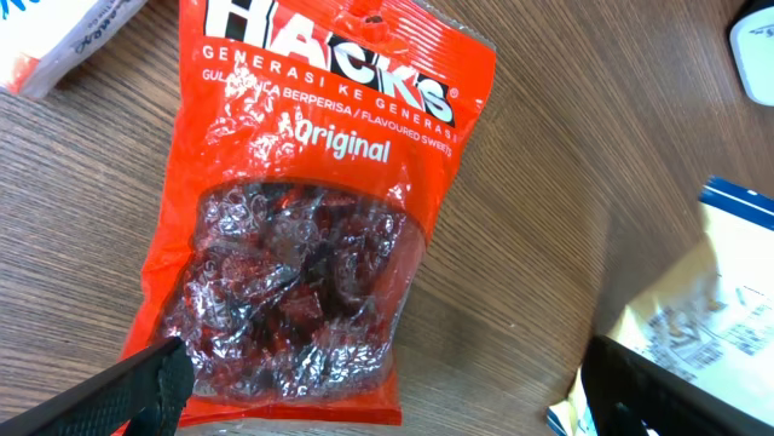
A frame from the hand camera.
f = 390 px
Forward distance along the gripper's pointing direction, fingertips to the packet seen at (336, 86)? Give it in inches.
1.9 in in the pointing direction.
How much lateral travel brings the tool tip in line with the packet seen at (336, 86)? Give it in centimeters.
1.4 cm to the left, roughly.
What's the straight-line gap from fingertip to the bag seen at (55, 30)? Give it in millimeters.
About 105 mm.
